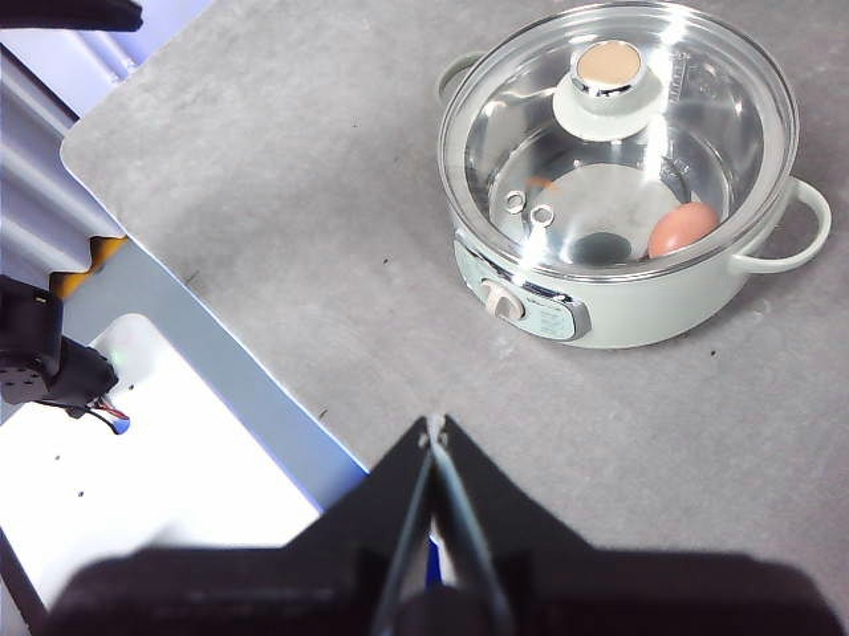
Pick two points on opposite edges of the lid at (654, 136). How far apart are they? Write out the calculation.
Real size ≈ 24.1 cm
Endpoints: (441, 163), (796, 119)
Size in pixels = √((796 − 441)² + (163 − 119)²) = 358 px
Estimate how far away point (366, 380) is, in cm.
53.3
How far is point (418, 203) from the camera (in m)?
0.603
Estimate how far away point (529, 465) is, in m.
0.472
